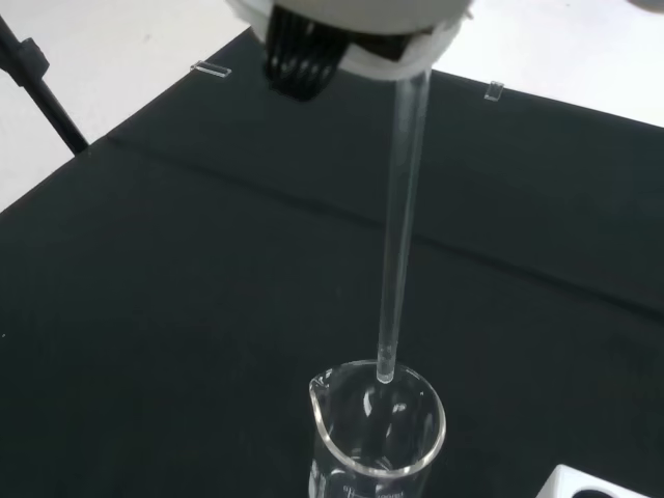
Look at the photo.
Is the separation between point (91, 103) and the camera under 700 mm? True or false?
false
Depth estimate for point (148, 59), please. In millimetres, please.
Approximately 2084 mm.
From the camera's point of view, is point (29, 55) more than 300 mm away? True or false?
true
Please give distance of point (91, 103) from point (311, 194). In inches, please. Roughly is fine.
Looks like 58 in.
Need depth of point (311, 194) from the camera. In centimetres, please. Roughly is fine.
It's roughly 62 cm from the lens.
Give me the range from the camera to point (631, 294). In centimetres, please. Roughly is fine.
Estimated at 55 cm.
